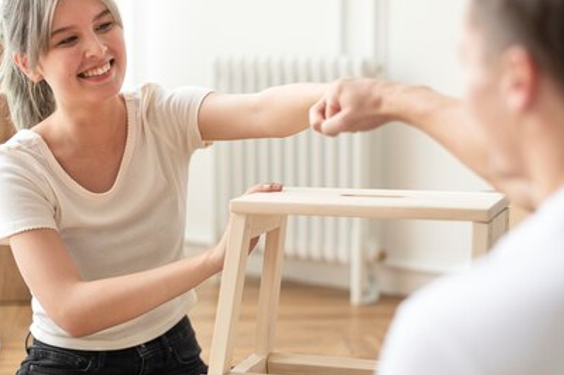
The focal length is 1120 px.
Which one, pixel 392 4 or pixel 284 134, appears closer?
pixel 284 134

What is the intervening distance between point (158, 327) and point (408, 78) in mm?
1657

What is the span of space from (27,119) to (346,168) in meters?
1.46

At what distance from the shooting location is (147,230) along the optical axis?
6.35ft

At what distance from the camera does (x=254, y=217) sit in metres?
1.61

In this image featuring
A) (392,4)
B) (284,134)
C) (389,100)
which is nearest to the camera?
(389,100)

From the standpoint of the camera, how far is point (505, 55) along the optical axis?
2.57 feet

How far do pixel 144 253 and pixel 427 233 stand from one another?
163cm

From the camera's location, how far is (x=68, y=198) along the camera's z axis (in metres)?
1.88

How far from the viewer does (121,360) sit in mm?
1891

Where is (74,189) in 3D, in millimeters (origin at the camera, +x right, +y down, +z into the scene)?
(-351, 4, 1886)

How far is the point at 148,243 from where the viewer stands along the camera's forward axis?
76.2 inches

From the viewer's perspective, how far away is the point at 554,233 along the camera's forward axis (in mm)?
745

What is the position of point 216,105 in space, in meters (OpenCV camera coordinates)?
(-0.12, -0.15, 1.96)

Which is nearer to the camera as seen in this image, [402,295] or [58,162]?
[58,162]

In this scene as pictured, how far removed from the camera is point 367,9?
134 inches

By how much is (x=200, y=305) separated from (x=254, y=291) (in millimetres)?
221

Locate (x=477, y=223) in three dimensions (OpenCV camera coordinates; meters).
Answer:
(0.26, 0.05, 1.50)

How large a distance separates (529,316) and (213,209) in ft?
9.82

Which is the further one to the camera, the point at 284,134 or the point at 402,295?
the point at 402,295

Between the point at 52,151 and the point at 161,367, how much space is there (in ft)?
1.36

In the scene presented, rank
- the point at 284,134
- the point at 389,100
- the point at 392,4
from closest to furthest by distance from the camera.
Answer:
the point at 389,100
the point at 284,134
the point at 392,4

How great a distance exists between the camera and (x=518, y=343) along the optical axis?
0.73m
